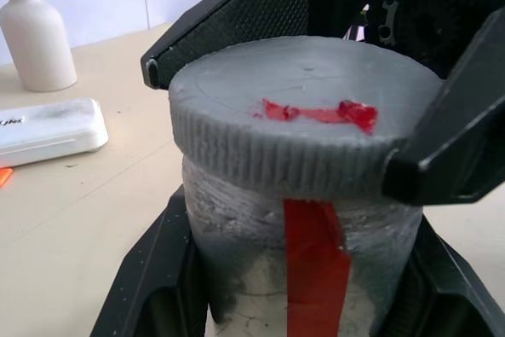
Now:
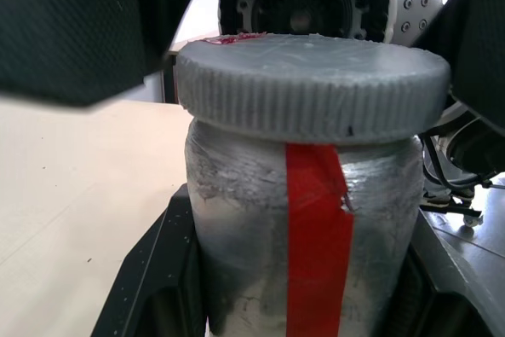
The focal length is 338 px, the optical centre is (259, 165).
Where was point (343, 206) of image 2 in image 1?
moved
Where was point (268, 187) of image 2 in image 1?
moved
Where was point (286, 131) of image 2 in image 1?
moved
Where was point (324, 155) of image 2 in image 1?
moved
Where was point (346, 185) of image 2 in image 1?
moved
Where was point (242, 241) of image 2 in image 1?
moved
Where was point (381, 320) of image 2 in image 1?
on the gripper
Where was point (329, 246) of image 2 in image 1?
moved
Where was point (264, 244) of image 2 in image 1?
moved
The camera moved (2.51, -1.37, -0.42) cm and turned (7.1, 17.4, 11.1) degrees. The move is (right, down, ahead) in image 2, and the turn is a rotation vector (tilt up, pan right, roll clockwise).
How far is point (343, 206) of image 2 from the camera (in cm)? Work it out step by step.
Same point in image 1: it moved, so can't triangulate
Depth ~ 5.5 cm
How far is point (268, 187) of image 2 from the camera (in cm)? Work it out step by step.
Same point in image 1: it moved, so can't triangulate
Depth ~ 5.5 cm
